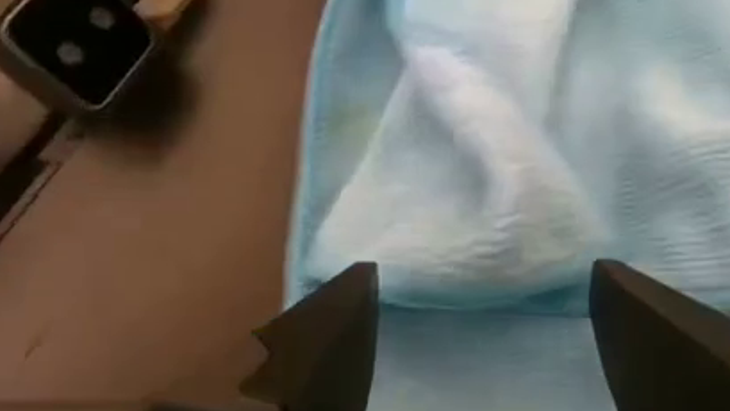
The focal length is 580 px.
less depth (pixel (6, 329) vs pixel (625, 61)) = pixel (625, 61)
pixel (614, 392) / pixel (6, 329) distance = 7in
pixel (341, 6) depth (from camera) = 7in
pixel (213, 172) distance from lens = 8in
